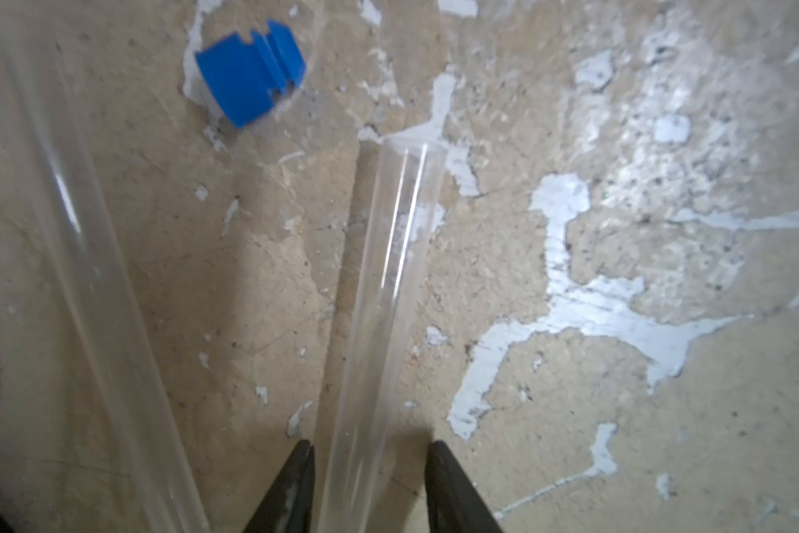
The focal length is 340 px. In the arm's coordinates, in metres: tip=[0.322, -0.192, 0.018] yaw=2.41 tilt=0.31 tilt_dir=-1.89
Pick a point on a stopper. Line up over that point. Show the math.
Stopper: at (252, 77)
Spot straight below the gripper: (373, 448)
Error right in the picture ≈ -0.025 m
Error up in the picture ≈ 0.092 m
Picture right, in the arm's axes = (cos(yaw), sin(yaw)) = (cos(2.41), sin(2.41)) = (-0.744, 0.668)
Picture up, in the arm's axes = (-sin(yaw), cos(yaw)) = (-0.668, -0.744)
Move = error right × picture right + error up × picture up = -0.025 × (-0.744, 0.668) + 0.092 × (-0.668, -0.744) = (-0.043, -0.085) m
Goal = tip + move = (0.322, -0.192) + (-0.043, -0.085) = (0.279, -0.277) m
Distance to move = √((-0.043)² + (-0.085)²) = 0.095 m
Lined up to begin with (within 0.02 m)? 0.095 ≥ 0.02, so no
